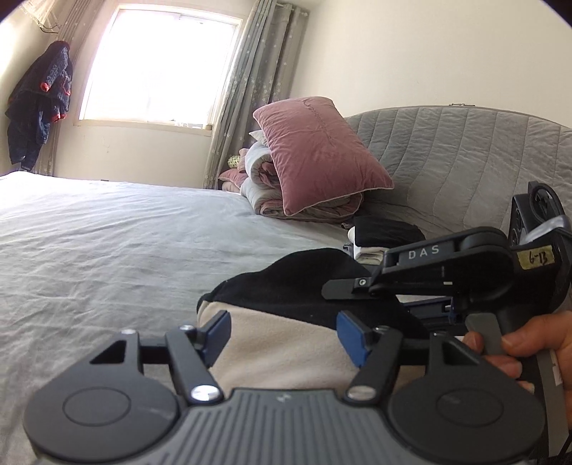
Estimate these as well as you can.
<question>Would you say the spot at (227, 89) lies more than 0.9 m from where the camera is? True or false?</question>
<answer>True</answer>
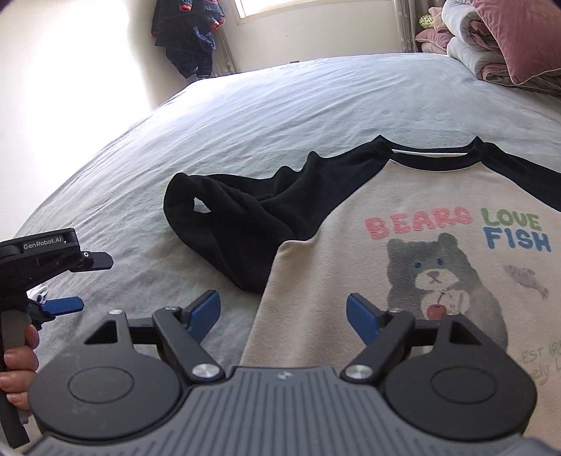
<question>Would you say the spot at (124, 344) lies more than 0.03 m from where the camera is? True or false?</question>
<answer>True</answer>
